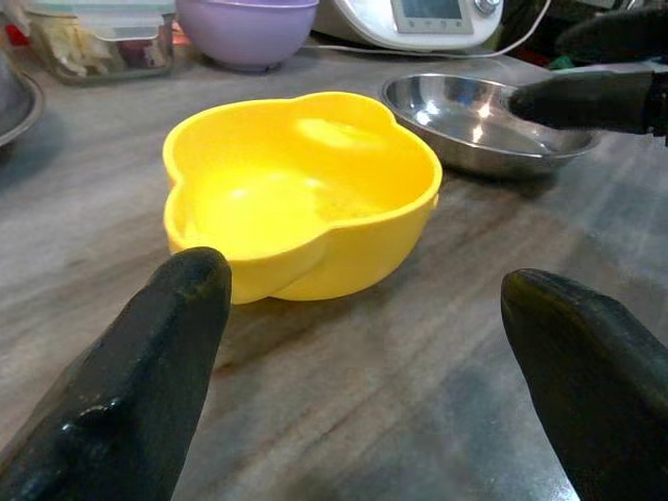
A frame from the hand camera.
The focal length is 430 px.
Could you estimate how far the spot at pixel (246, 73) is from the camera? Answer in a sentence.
From the lens, the spot at pixel (246, 73) is about 15.6 in away.
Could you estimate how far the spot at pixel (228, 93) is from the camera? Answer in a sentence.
From the lens, the spot at pixel (228, 93) is about 13.9 in away.
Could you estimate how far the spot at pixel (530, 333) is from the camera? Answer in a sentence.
From the lens, the spot at pixel (530, 333) is about 3.5 in away.
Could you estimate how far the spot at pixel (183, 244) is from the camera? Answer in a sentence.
From the lens, the spot at pixel (183, 244) is about 4.9 in away.
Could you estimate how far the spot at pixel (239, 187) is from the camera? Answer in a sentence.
From the lens, the spot at pixel (239, 187) is about 8.3 in away.
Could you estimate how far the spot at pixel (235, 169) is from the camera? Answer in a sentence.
From the lens, the spot at pixel (235, 169) is about 8.1 in away.
